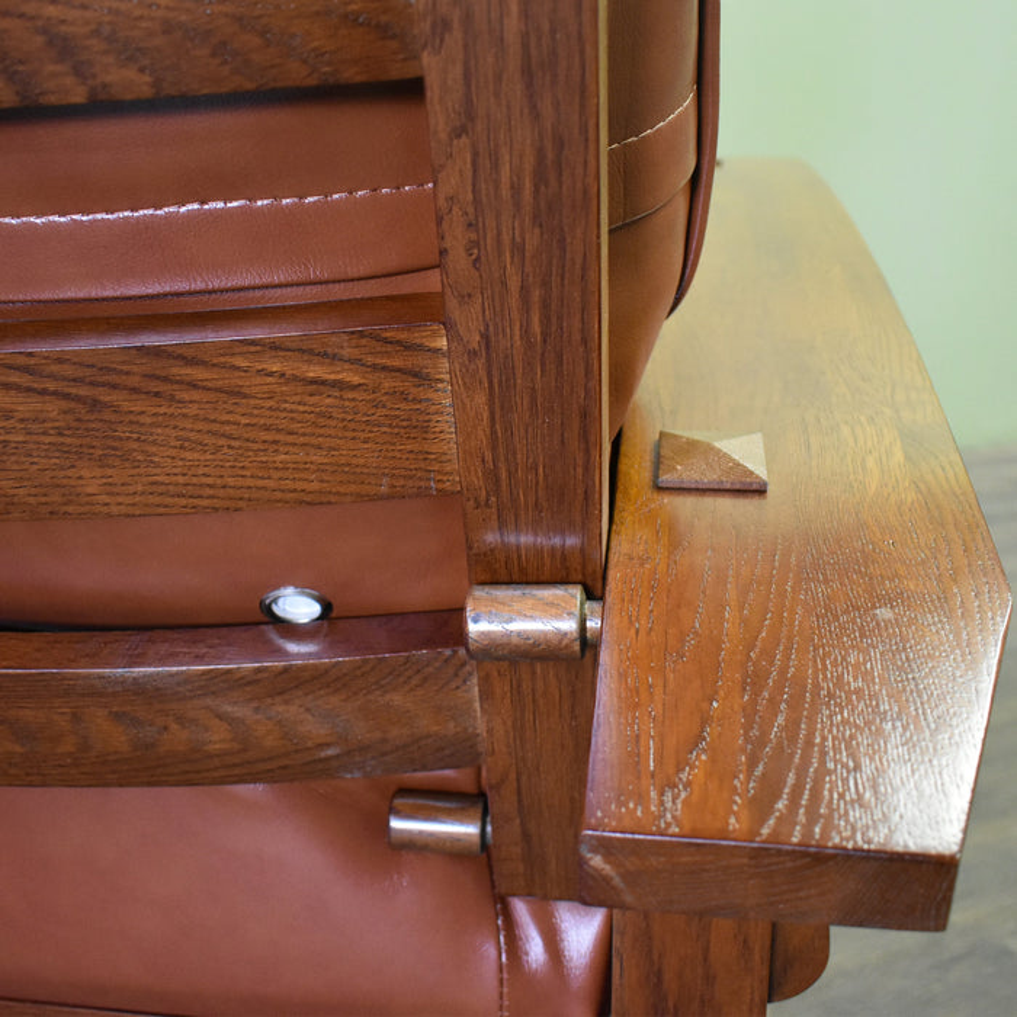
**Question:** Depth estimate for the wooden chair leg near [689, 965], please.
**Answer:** Its depth is about 0.656 m.

